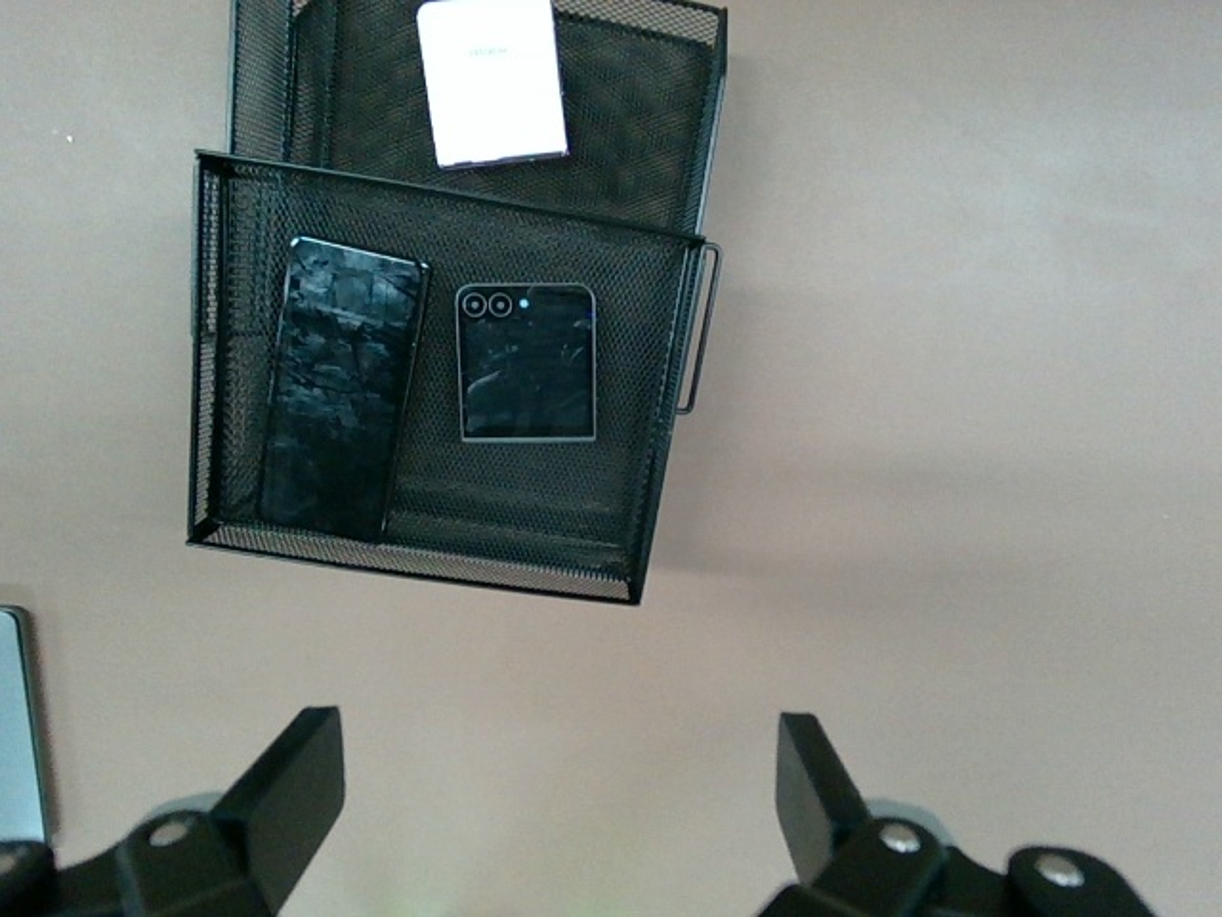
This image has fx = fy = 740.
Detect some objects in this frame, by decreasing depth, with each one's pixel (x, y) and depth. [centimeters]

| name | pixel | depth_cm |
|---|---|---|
| black mesh tray | [568, 520] | 51.1 |
| black mesh tray | [338, 85] | 47.7 |
| white rectangular device | [491, 67] | 40.1 |
| black smartphone | [527, 352] | 38.3 |
| black smartphone | [350, 323] | 38.2 |

